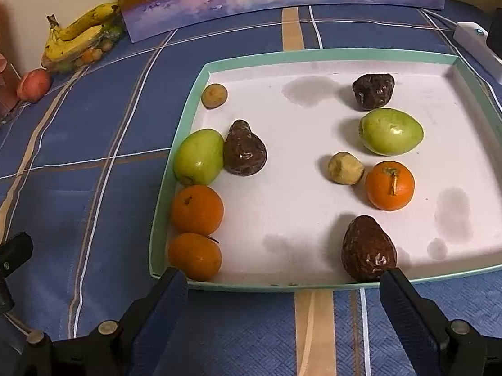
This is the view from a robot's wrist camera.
If you tore the picture into two strips with a vertical tear separating the green fruit at column 389, row 132 from the power strip, which strip would the green fruit at column 389, row 132 be on, the right or left strip?
=> left
If you stood in front of the camera facing into its lens, which hand would be on the side of the power strip: right or left?
=> left
